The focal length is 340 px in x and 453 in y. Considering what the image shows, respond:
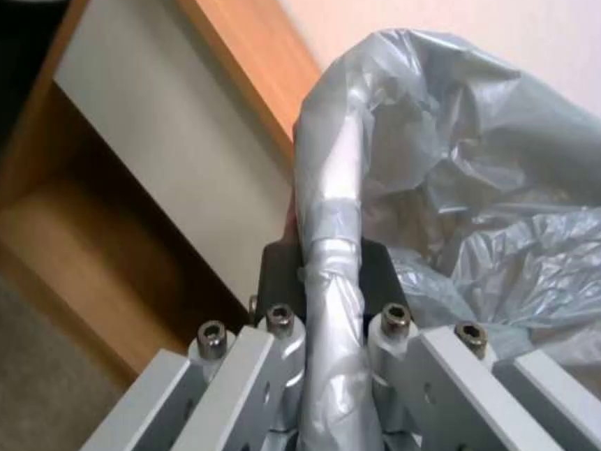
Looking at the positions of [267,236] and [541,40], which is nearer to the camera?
[267,236]

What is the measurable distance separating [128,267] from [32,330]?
5.74 inches

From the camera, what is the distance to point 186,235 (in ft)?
1.263

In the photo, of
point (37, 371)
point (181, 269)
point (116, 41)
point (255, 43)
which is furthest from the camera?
point (181, 269)

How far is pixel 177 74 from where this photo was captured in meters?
0.318

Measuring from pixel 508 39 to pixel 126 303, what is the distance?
2.301 ft

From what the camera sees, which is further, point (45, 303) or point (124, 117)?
point (45, 303)

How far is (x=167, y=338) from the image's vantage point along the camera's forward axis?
1.848 ft

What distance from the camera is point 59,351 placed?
48.5 cm

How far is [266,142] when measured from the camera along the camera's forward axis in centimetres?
33.2

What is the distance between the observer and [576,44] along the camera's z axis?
0.567m

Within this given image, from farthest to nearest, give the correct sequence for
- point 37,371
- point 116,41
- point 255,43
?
point 37,371 → point 255,43 → point 116,41

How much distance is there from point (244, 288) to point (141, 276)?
0.269 meters

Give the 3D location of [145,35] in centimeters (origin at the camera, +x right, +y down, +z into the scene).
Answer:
(-14.2, -13.1, 30.7)

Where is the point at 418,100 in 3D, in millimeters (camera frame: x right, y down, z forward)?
(41, -33, 120)

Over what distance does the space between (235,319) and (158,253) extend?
0.604ft

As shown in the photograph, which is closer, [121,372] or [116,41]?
[116,41]

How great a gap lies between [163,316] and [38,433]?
0.667 feet

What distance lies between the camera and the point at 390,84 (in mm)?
111

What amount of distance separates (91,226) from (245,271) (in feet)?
1.023

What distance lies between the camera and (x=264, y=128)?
0.326 metres

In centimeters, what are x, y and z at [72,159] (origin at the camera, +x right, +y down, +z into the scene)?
(-36.5, -7.9, 52.9)

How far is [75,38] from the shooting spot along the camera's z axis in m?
0.315
